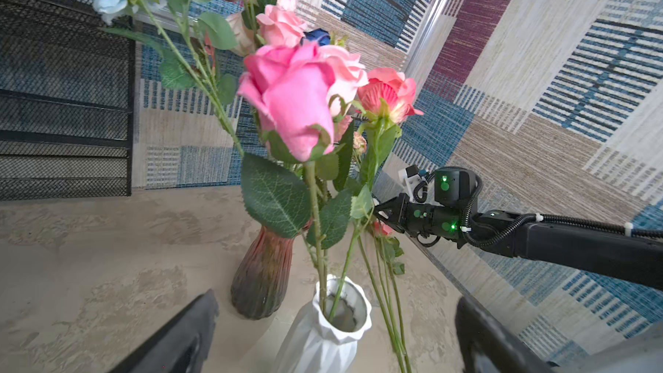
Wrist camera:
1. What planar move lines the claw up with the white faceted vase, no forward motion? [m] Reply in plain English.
Lining up the fingers on the white faceted vase means moving them 0.016m left and 0.187m down.
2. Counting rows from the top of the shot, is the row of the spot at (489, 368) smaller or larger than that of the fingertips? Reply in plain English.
The row number is larger for the spot at (489, 368).
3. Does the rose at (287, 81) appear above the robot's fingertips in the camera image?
Yes.
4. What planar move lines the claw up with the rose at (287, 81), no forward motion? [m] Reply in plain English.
Lining up the fingers on the rose at (287, 81) means moving them 0.021m left and 0.070m up.
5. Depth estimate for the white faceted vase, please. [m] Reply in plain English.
The range from the camera to the white faceted vase is 0.259m.
